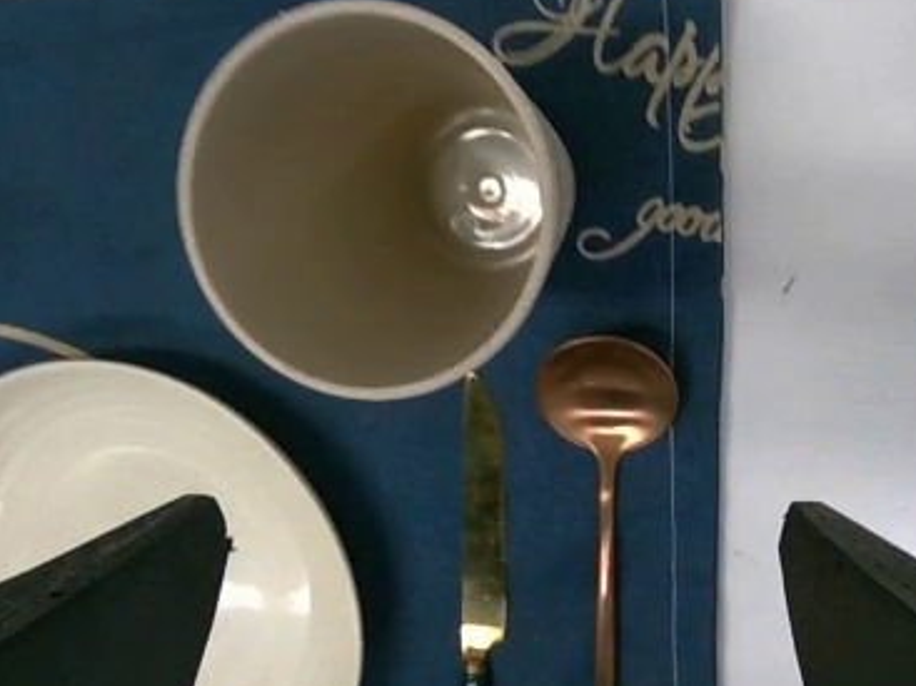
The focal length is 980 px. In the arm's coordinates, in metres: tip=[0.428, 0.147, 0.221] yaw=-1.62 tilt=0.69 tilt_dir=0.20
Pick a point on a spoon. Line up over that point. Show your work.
Spoon: pixel (605, 390)
Where the gripper would land: (630, 344)
Error right in the image ~ -0.008 m
Error up in the image ~ -0.016 m
Image right, in the arm's axes = (cos(yaw), sin(yaw)) = (cos(-1.62), sin(-1.62)) = (-0.049, -0.999)
Image up, in the arm's axes = (-sin(yaw), cos(yaw)) = (0.999, -0.049)
Move = error right * image right + error up * image up = -0.008 * (-0.049, -0.999) + (-0.016) * (0.999, -0.049) = (-0.016, 0.009) m
Target = tip + move = (0.428, 0.147) + (-0.016, 0.009) = (0.412, 0.156) m
Length of the move = sqrt((-0.016)**2 + 0.009**2) = 0.018 m
Lined up before moving (within 0.02 m)? 0.018 < 0.02, so yes
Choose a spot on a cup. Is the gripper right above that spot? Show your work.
Cup: pixel (378, 190)
Where the gripper would land: (630, 344)
Error right in the image ~ -0.079 m
Error up in the image ~ 0.049 m
Image right, in the arm's axes = (cos(yaw), sin(yaw)) = (cos(-1.62), sin(-1.62)) = (-0.049, -0.999)
Image up, in the arm's axes = (-sin(yaw), cos(yaw)) = (0.999, -0.049)
Move = error right * image right + error up * image up = -0.079 * (-0.049, -0.999) + 0.049 * (0.999, -0.049) = (0.053, 0.077) m
Target = tip + move = (0.428, 0.147) + (0.053, 0.077) = (0.481, 0.224) m
Length of the move = sqrt(0.053**2 + 0.077**2) = 0.093 m
Lined up (within 0.02 m)? 0.093 >= 0.02, so no
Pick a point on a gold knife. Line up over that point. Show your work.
Gold knife: pixel (482, 574)
Where the gripper would land: (630, 344)
Error right in the image ~ -0.056 m
Error up in the image ~ -0.093 m
Image right, in the arm's axes = (cos(yaw), sin(yaw)) = (cos(-1.62), sin(-1.62)) = (-0.049, -0.999)
Image up, in the arm's axes = (-sin(yaw), cos(yaw)) = (0.999, -0.049)
Move = error right * image right + error up * image up = -0.056 * (-0.049, -0.999) + (-0.093) * (0.999, -0.049) = (-0.090, 0.061) m
Target = tip + move = (0.428, 0.147) + (-0.090, 0.061) = (0.338, 0.208) m
Length of the move = sqrt((-0.090)**2 + 0.061**2) = 0.109 m
Lined up before moving (within 0.02 m)? 0.109 >= 0.02, so no
